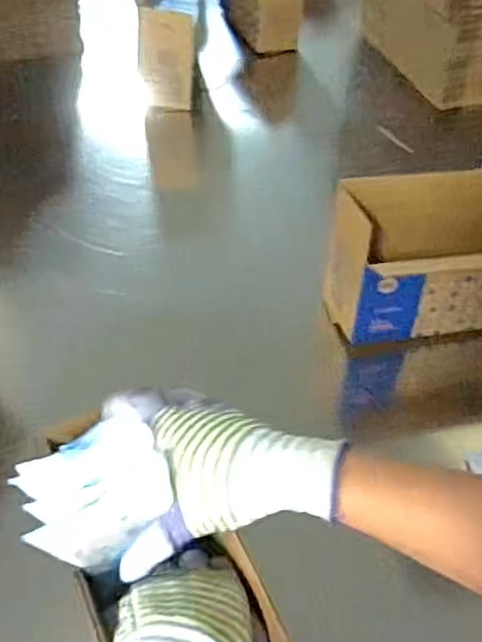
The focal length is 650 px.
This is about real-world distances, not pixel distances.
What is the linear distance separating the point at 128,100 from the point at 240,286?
0.637 meters

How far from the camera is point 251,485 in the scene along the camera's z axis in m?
0.404

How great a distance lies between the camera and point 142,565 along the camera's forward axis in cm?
41.8

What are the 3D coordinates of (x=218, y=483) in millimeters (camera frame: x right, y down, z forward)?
(-14, 99, 408)

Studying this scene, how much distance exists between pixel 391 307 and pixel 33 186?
0.915 m

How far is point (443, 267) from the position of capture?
69.9 centimetres

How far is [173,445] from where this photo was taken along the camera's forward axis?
1.391ft

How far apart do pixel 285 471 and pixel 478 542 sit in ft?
0.384

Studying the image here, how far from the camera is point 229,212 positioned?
1.120m

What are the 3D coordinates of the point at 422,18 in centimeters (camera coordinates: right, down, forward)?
(33.4, -55.9, 116.6)

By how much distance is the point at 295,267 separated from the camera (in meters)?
1.147

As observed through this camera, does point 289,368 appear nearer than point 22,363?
Yes

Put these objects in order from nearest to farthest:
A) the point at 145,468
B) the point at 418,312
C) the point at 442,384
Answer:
the point at 145,468
the point at 418,312
the point at 442,384

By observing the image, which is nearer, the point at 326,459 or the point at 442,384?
the point at 326,459

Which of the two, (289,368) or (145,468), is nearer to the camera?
(145,468)

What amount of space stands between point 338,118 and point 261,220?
0.445 meters

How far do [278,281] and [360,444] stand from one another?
38.2 centimetres

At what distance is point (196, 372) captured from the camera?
1.186m

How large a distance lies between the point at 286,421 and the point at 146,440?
715 mm

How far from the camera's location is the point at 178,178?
1.149m

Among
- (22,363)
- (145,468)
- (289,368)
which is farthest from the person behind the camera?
(22,363)

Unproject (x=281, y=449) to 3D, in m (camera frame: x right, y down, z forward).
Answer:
(0.025, 0.078, 0.404)

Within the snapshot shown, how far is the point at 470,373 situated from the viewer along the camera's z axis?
2.717 feet
